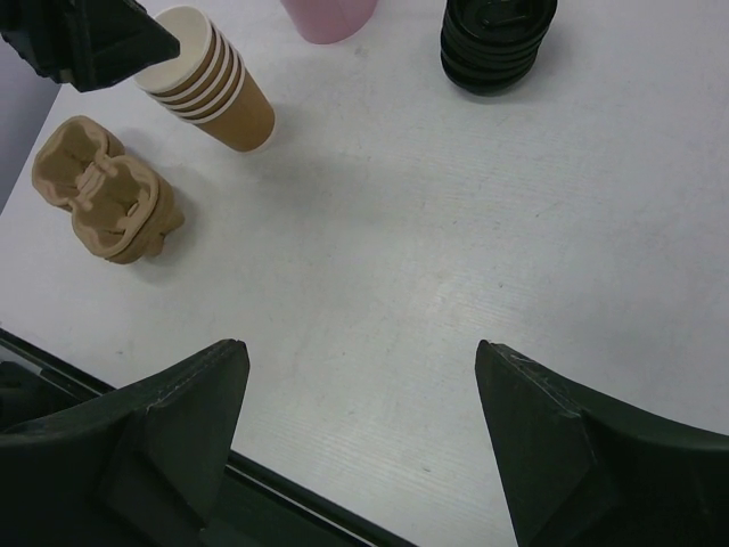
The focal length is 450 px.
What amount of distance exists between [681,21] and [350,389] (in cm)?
43.3

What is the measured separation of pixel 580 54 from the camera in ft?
1.342

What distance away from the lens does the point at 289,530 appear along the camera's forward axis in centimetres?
38.9

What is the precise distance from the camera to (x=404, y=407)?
38.3 centimetres

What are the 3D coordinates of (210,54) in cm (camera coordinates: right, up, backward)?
(-13.2, 18.9, -38.5)

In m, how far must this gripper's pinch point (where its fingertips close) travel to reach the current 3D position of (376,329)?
0.262

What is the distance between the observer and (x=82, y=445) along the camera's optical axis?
0.064 meters

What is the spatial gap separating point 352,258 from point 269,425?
17.7 centimetres

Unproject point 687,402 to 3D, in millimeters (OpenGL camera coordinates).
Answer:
(232, -93, -316)

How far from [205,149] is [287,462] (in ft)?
1.201

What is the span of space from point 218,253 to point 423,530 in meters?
0.336

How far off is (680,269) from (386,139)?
0.281m

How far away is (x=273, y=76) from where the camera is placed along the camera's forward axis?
53.0 centimetres

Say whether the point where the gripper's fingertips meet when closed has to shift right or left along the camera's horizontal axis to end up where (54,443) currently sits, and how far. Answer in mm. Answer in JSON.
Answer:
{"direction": "left", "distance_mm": 37}

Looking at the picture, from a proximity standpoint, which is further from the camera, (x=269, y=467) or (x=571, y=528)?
(x=269, y=467)

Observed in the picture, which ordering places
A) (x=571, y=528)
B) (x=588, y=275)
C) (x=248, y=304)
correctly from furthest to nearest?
(x=248, y=304)
(x=588, y=275)
(x=571, y=528)

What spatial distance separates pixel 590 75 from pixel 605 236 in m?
0.153

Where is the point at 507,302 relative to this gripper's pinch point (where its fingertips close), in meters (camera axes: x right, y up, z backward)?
(0.125, -0.007, -0.227)

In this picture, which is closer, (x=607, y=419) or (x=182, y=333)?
(x=607, y=419)

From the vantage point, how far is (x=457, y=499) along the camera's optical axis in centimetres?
35.1

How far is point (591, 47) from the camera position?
1.334ft

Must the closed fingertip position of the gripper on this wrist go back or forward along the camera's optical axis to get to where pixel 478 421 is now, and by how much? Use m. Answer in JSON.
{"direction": "back", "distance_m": 0.034}

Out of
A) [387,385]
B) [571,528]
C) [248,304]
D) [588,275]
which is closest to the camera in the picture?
[571,528]

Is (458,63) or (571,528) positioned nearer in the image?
(571,528)

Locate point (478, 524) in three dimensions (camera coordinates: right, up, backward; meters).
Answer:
(0.090, -0.194, -0.341)

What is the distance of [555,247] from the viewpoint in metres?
0.374

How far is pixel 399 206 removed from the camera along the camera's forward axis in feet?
1.418
